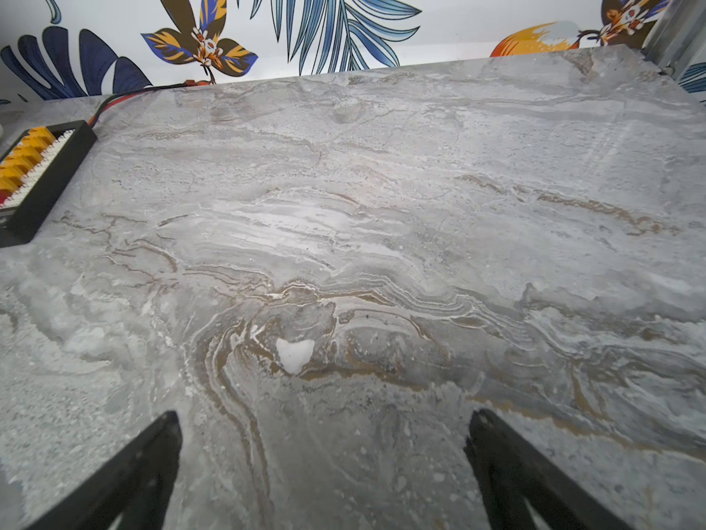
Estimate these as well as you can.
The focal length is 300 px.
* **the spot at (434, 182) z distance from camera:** 224mm.
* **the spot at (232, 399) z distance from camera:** 145mm.
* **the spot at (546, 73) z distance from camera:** 302mm.
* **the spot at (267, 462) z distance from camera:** 130mm.
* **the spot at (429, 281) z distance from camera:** 178mm.
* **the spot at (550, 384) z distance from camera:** 145mm.
